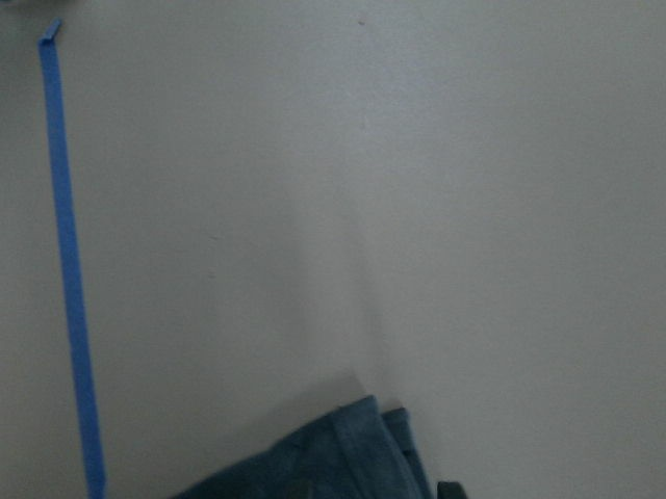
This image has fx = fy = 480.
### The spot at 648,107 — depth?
Approx. 11.4 in

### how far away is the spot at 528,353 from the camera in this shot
Approx. 10.3 in

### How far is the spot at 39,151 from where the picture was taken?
Approx. 10.7 in

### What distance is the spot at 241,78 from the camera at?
Approx. 11.2 in

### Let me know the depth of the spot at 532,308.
Approx. 10.5 in

